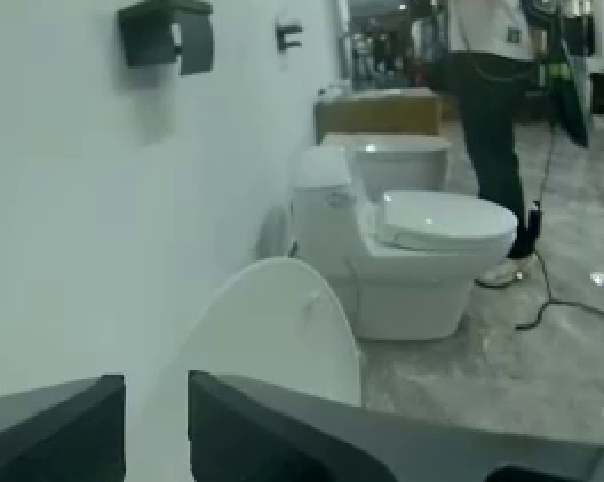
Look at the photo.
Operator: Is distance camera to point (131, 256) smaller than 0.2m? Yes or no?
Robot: No.
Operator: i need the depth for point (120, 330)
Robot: 0.503m.
